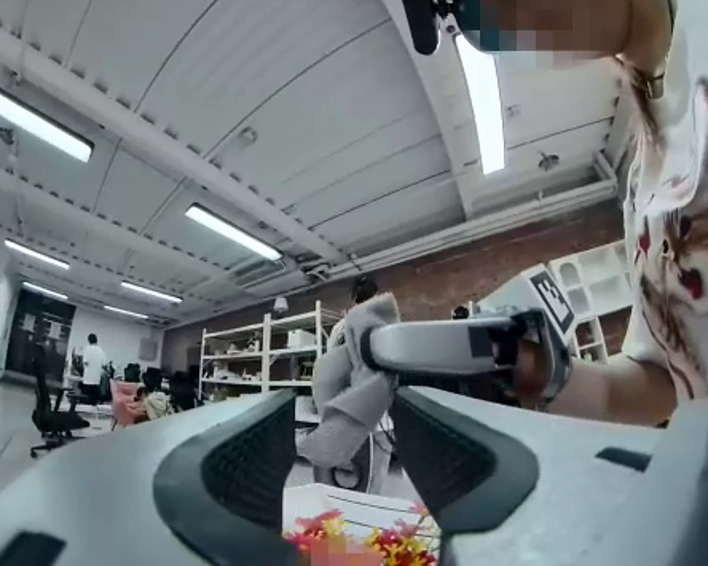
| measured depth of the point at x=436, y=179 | 238 cm |
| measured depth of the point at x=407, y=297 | 323 cm |
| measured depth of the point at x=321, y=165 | 218 cm |
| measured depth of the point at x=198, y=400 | 395 cm |
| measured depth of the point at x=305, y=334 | 333 cm |
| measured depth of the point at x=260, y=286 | 411 cm |
